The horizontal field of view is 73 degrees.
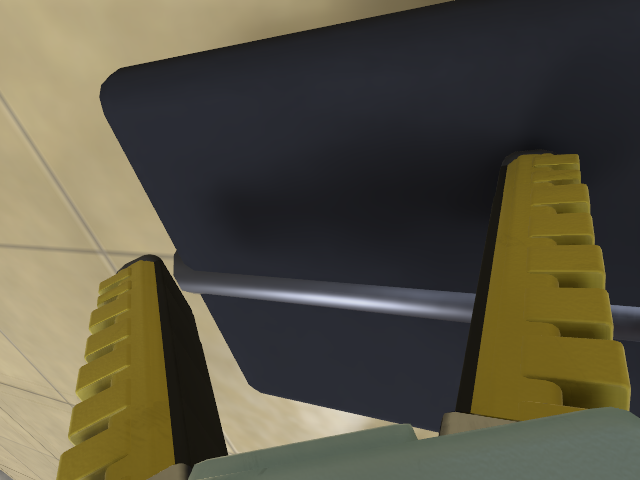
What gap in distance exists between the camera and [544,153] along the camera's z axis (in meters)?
0.117

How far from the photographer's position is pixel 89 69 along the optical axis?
379mm

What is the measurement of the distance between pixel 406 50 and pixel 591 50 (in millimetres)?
47

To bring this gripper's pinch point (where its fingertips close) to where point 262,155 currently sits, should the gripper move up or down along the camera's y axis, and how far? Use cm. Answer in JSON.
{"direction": "up", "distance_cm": 3.4}

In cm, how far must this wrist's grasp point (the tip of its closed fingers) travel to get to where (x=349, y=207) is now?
3.0

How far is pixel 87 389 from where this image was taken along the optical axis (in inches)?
3.61

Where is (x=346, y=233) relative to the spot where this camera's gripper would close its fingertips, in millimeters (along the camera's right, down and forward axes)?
(7, -4, 34)

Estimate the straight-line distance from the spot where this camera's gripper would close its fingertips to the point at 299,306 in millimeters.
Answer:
83

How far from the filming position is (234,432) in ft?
2.518

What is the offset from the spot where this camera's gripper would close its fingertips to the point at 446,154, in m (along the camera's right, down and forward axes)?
(0.037, -0.029, -0.002)

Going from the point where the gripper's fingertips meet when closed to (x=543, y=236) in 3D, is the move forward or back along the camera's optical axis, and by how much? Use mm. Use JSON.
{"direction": "back", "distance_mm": 53}

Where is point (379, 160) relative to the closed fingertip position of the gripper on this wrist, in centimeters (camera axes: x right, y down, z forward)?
(1.7, -2.9, 0.9)

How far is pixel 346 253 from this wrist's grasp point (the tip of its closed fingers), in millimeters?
42

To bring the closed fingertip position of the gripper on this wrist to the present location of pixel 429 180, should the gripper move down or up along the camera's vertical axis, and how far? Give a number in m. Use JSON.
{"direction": "up", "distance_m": 0.022}

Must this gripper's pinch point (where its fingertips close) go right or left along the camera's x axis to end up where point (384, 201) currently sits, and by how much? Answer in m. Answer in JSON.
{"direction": "right", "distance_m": 0.020}

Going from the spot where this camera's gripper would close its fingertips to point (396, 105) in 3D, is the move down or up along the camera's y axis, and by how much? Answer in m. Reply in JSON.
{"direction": "up", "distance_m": 0.043}

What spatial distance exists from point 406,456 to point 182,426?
0.154 ft

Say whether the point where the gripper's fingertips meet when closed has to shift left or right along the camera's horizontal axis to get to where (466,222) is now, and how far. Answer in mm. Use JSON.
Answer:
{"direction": "right", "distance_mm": 48}

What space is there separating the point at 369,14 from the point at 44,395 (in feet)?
3.997

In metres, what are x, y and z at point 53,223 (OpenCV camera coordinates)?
(-0.346, -0.021, 0.561)
